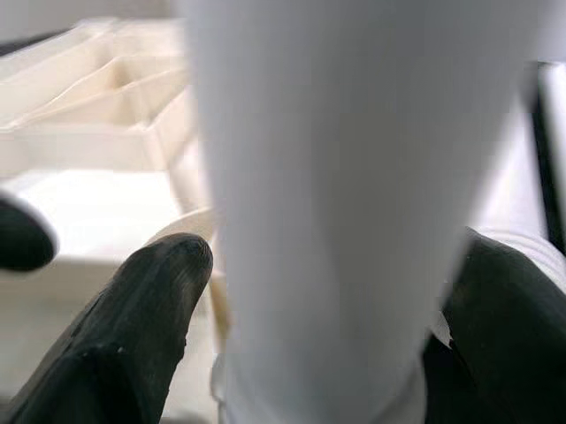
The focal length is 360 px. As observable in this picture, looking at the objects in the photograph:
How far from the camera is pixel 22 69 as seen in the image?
34.4cm

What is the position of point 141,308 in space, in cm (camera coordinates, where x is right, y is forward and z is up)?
(-2.5, 6.4, -1.8)

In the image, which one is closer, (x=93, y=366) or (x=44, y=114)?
(x=93, y=366)

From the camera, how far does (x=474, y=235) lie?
0.252ft

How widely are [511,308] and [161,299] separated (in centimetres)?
6.5

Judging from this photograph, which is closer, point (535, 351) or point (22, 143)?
point (535, 351)

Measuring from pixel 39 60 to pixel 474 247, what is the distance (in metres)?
0.435

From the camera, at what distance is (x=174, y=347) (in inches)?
2.96

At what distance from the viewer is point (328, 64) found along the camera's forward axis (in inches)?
2.58

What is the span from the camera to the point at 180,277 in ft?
0.245

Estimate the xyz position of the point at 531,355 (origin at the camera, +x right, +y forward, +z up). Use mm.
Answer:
(41, 60, -24)

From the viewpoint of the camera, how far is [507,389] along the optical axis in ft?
0.204

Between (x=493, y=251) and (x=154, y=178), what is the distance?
0.215 meters

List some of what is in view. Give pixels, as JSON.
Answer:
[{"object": "tube", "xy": [326, 176]}]

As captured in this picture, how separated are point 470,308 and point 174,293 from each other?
0.196 ft

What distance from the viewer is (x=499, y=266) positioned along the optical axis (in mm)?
69

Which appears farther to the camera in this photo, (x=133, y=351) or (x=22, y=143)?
(x=22, y=143)

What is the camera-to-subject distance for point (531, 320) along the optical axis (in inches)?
2.44
